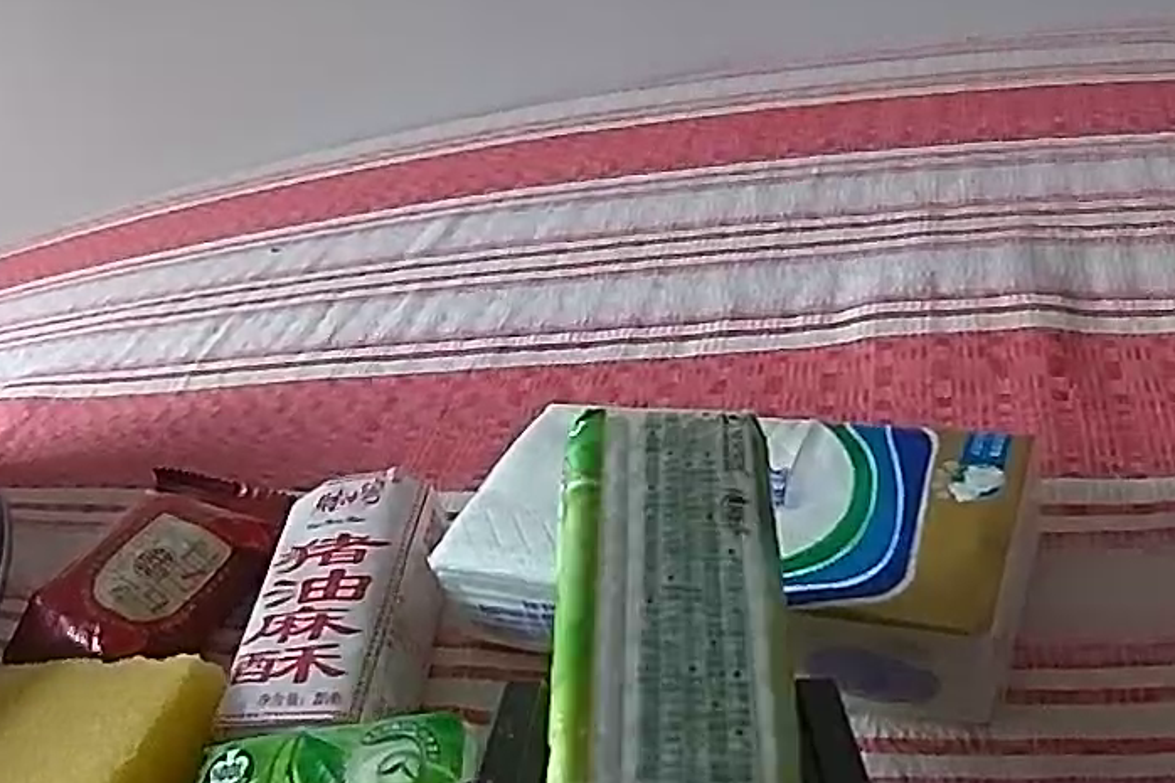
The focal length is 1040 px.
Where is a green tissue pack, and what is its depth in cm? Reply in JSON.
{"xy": [675, 662], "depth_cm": 10.4}
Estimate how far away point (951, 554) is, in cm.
15.8
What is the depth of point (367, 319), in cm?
33.4
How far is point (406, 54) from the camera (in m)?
0.459
